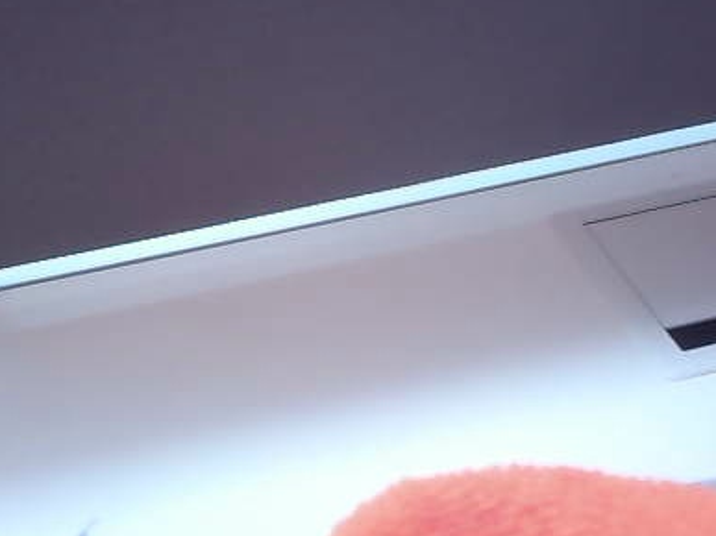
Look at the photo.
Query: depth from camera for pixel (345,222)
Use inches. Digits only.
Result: 18
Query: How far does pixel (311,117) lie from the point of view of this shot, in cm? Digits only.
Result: 40
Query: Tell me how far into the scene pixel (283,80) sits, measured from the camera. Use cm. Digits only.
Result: 38
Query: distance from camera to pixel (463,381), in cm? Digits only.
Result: 37
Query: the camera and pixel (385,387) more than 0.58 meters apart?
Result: No.
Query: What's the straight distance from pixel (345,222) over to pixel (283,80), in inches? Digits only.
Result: 4
